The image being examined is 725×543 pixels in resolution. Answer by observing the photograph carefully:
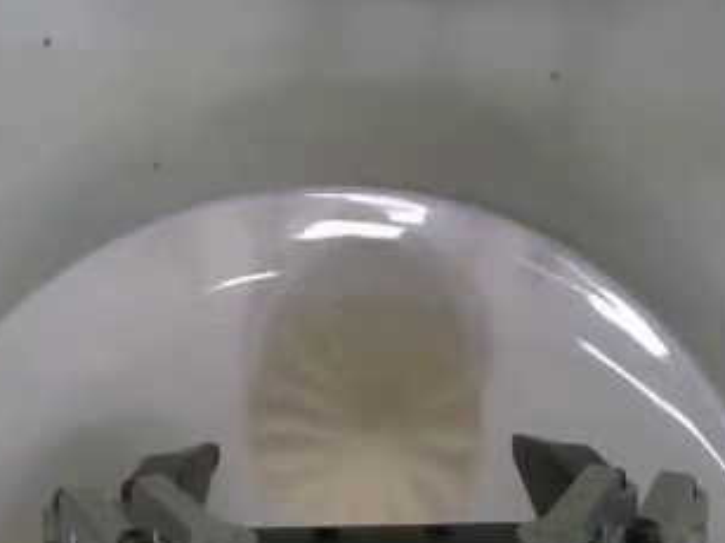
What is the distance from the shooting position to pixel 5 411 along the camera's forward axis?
0.25 metres

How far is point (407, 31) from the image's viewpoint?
0.30 m

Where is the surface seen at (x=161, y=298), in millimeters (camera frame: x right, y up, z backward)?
(-68, -9, -264)

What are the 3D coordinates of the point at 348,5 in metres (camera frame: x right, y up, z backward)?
(-0.006, 0.102, -0.300)

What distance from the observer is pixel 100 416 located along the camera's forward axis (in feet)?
0.87

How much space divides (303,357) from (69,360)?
0.260ft

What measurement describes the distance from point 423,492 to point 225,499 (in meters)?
0.07

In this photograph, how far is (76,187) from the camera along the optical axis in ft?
0.92

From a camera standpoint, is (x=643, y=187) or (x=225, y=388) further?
(x=643, y=187)

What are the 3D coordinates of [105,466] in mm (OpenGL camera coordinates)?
(-89, -67, -266)

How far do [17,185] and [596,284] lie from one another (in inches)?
8.26

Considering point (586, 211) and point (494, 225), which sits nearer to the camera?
point (494, 225)

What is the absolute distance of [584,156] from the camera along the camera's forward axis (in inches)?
12.02

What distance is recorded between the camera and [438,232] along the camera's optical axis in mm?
274

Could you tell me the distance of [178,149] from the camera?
11.32 inches

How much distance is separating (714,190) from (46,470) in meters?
0.27

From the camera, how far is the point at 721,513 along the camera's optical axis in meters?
0.28

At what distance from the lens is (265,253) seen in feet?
0.88

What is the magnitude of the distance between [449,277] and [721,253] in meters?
0.11

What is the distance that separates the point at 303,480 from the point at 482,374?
7.5cm
